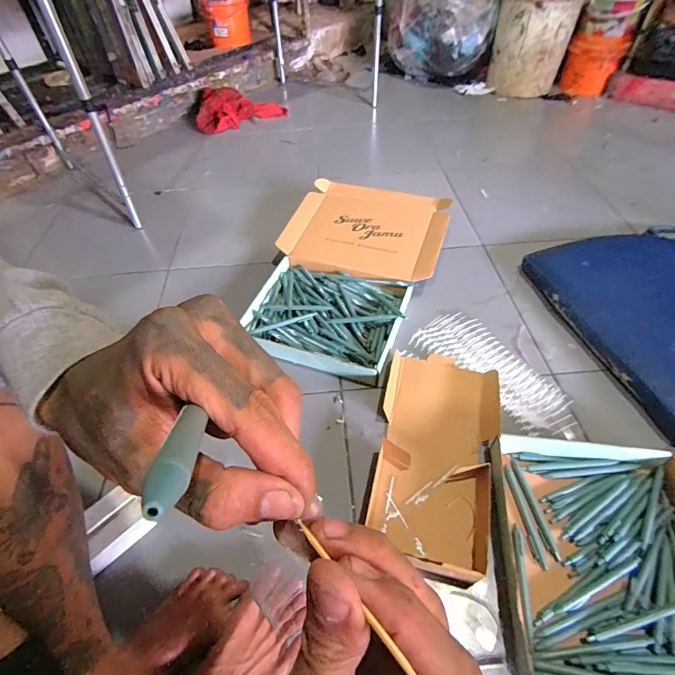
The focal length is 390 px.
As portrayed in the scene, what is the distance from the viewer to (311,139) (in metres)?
1.37

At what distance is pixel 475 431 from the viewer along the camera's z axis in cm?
67.1

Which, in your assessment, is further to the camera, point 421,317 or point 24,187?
point 24,187

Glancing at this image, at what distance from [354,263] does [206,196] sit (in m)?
0.59

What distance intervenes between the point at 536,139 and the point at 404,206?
73.2 cm

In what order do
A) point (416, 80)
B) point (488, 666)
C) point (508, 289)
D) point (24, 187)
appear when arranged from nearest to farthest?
point (488, 666) < point (508, 289) < point (24, 187) < point (416, 80)

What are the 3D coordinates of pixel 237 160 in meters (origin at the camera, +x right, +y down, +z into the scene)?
(-0.343, -0.606, 1.319)

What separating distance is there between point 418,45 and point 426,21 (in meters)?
0.08

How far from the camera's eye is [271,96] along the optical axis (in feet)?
5.59

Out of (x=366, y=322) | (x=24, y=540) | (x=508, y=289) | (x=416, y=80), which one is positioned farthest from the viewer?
(x=416, y=80)

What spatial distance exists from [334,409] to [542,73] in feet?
5.10

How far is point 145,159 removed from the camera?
4.487 ft

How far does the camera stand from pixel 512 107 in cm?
150.8

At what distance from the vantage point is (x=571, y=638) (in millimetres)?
485

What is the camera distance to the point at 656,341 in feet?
2.39

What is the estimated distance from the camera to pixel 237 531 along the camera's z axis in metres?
0.59

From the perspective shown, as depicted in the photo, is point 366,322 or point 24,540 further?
point 366,322

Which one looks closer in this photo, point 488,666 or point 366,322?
point 488,666

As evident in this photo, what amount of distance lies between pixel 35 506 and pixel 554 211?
47.89 inches

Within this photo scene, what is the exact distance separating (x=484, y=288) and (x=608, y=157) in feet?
2.50

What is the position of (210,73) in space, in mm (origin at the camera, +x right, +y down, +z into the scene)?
(-501, -1044, 1519)

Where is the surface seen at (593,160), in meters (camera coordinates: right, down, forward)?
(0.795, -0.553, 1.230)

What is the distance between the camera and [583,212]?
3.455 feet
